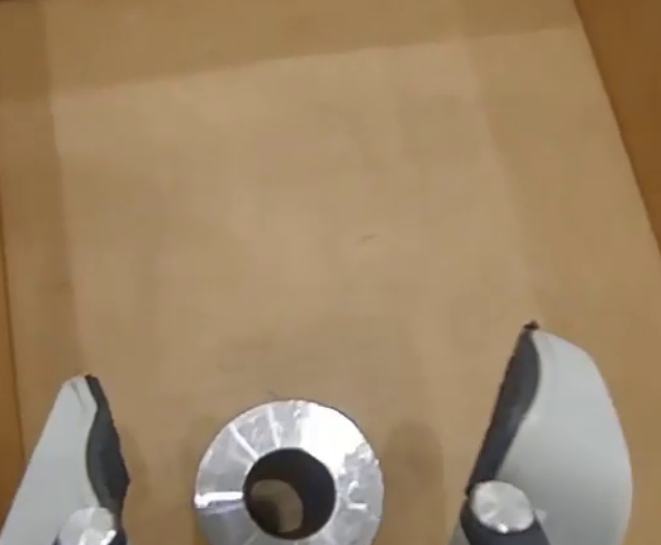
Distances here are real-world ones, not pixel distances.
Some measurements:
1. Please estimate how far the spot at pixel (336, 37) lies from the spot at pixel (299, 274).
approximately 0.084 m
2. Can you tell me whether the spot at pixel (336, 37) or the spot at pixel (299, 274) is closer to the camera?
the spot at pixel (299, 274)
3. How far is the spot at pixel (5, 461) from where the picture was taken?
approximately 0.146 m
